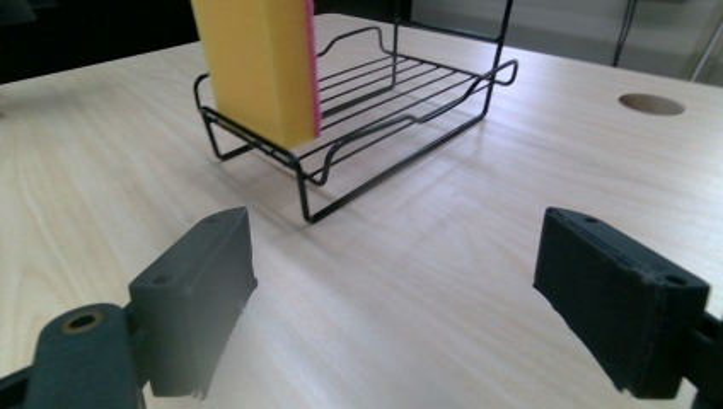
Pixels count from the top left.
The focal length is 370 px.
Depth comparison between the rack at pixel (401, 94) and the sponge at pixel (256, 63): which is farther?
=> the rack
